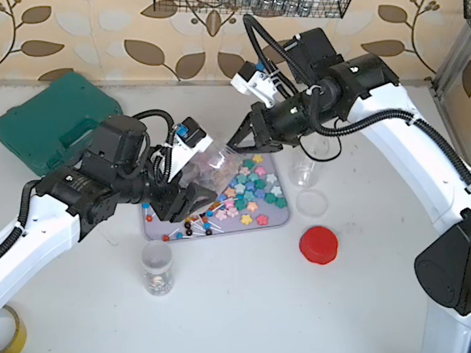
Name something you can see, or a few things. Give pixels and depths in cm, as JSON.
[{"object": "open clear jar of candies", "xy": [157, 258], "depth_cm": 84.6}, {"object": "clear jar lid", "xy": [313, 203], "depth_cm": 101.2}]
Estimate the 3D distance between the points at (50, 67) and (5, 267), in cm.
82.3
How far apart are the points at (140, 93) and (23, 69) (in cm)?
30.5
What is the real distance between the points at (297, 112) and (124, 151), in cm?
25.6
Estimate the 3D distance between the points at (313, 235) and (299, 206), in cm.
7.5
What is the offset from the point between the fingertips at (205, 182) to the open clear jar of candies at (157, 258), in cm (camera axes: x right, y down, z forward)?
-8.2, 14.2, 6.9
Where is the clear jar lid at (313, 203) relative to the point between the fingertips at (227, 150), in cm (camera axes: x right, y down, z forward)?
20.0, 12.1, 22.2
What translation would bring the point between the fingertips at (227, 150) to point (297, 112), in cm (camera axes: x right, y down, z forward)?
9.1, -5.8, -9.6
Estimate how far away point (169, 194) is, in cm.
68.9
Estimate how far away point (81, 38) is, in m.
1.158
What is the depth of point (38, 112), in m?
1.128
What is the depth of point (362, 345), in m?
0.833
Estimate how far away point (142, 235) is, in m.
0.959
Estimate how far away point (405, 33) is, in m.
1.138
